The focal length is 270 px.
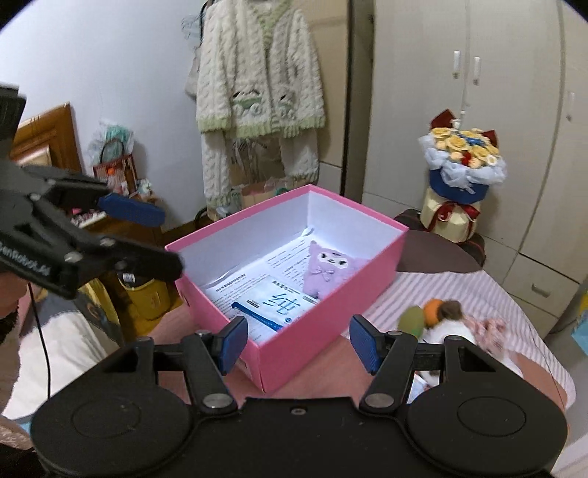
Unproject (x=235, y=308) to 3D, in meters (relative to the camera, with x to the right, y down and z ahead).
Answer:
(-0.088, 0.069, 0.384)

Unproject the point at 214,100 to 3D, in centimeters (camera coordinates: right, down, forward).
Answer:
(-29.6, -57.1, 82.8)

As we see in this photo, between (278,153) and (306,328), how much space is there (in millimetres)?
1305

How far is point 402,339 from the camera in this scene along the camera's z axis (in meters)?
0.093

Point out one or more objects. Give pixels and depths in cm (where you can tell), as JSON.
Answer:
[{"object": "flower bouquet", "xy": [461, 172], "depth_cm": 59.3}, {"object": "striped cloth", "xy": [496, 294], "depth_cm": 45.0}, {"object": "purple plush", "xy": [327, 266], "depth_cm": 42.3}, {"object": "knitted cardigan", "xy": [259, 84], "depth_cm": 88.4}, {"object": "pink box", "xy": [331, 320], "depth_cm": 31.4}, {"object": "white panda plush", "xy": [452, 329]}]

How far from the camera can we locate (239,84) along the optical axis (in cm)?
85.4

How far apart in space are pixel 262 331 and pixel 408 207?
901mm

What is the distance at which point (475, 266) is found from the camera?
19.85 inches

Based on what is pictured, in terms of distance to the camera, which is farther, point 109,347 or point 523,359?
point 109,347

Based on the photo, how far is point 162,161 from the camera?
1.378m

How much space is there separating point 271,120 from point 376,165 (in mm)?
459

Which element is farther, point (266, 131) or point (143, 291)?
point (143, 291)

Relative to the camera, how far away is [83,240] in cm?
9.7

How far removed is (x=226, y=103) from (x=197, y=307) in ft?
2.745

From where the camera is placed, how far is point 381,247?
430mm

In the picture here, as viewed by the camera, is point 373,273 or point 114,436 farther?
point 373,273

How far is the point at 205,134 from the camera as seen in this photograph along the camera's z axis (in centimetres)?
94.5

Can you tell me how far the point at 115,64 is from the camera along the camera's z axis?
87.5 cm
